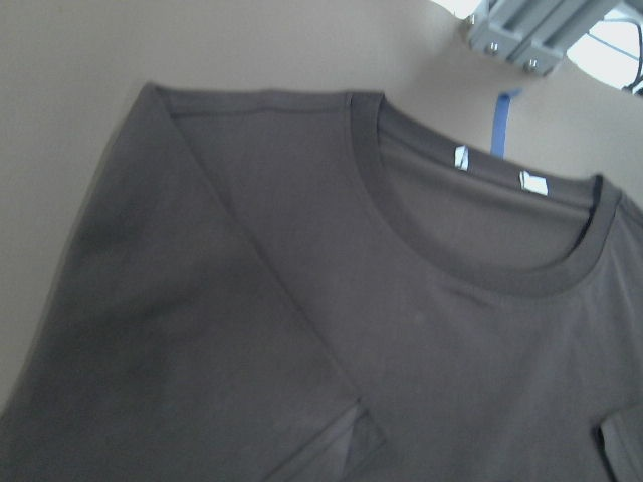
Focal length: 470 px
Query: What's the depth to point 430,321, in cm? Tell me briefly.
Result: Point 430,321 has a depth from the camera of 25.7 cm.
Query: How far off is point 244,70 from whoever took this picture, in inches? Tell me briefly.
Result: Looking through the camera, point 244,70 is about 11.0 in away.
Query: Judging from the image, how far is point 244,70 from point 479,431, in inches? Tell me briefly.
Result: The actual distance between point 244,70 and point 479,431 is close to 9.5 in.
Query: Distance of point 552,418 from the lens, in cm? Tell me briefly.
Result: Along the camera's viewing axis, point 552,418 is 25.7 cm out.
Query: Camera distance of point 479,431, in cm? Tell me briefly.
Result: Relative to the camera, point 479,431 sits at a depth of 24.2 cm.
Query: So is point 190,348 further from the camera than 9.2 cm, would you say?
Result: Yes.
